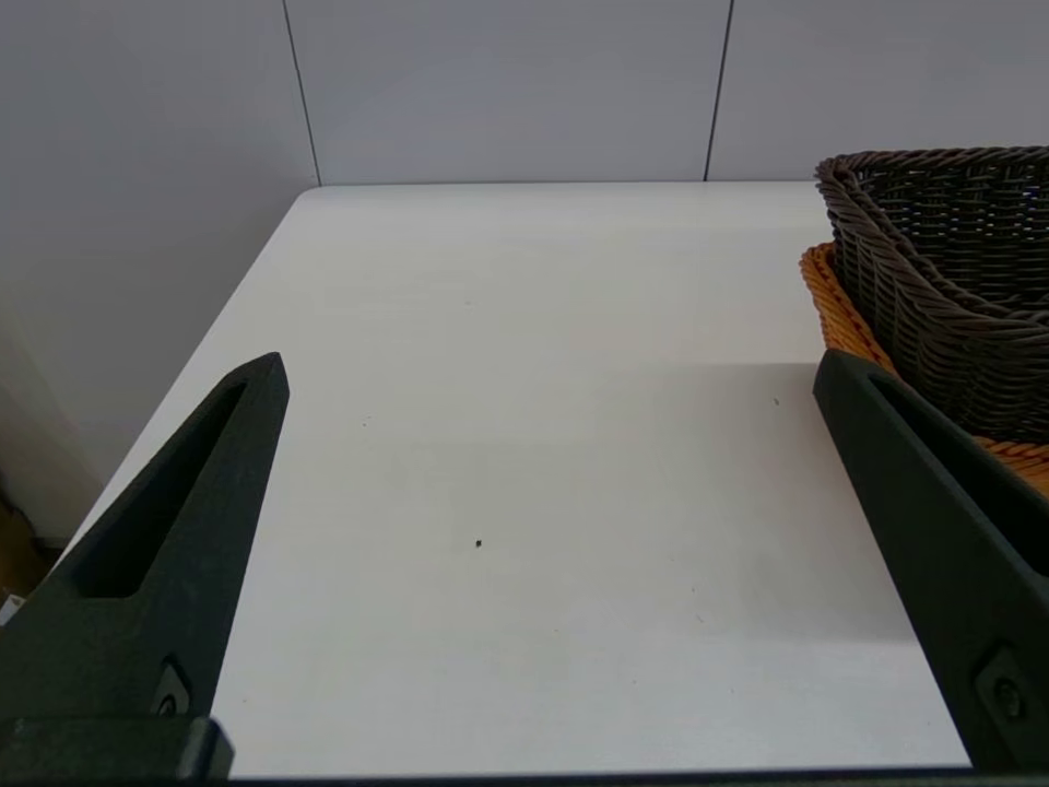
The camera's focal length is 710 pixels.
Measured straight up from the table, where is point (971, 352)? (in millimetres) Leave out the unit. 118
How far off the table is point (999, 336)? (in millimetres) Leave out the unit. 130
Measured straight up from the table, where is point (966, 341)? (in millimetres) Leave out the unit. 123
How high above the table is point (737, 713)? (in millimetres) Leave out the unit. 0
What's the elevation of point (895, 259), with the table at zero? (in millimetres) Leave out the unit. 133
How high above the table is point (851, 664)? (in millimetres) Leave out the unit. 0
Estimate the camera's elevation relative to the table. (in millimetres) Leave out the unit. 291
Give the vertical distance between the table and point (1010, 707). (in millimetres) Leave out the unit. 215
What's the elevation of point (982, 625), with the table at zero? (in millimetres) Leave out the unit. 219
